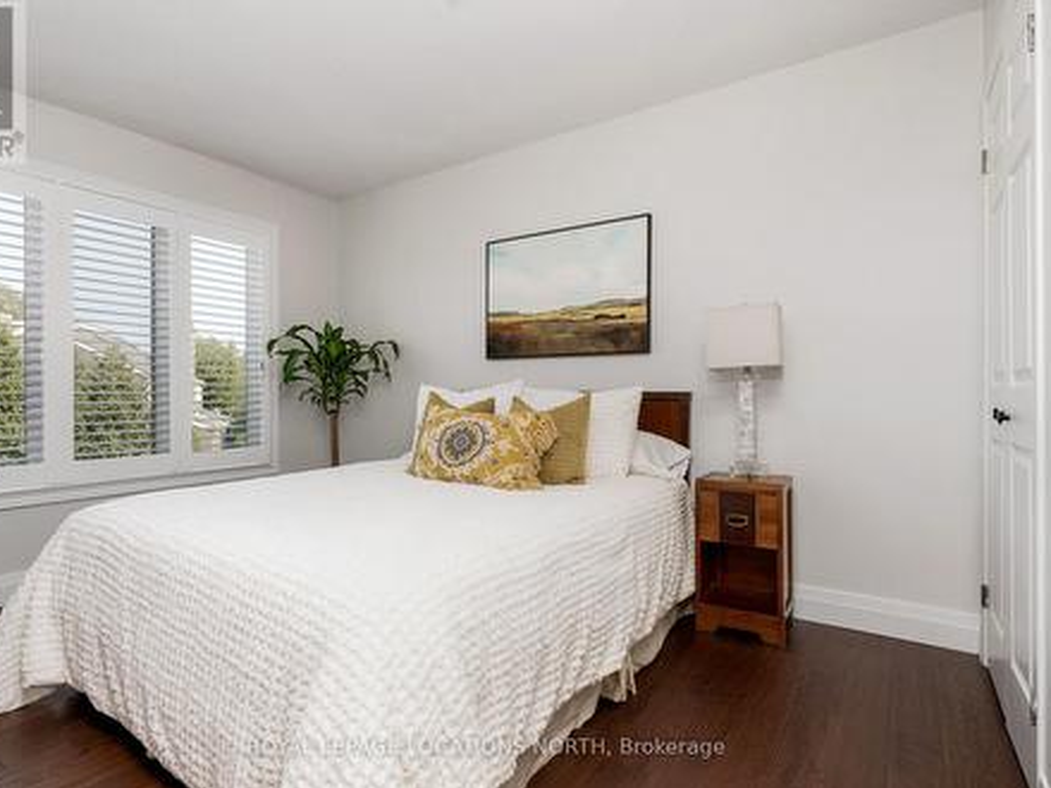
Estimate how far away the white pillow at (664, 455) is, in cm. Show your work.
Edges: (633, 451), (691, 461)
Actual size: about 27.5 cm
Size in pixels = sqrt((691 - 633)^2 + (461 - 451)^2) = 59 px
Focal length: about 600 px
Depth = focal length * actual size / size in pixels = 600 * 27.5 / 59 = 279.7 cm
